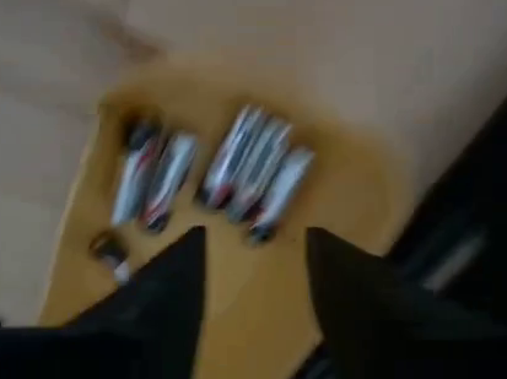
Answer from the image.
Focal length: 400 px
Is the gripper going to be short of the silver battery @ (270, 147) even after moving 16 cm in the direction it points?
No.
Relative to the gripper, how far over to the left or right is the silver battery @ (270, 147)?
About 1.1 cm right.
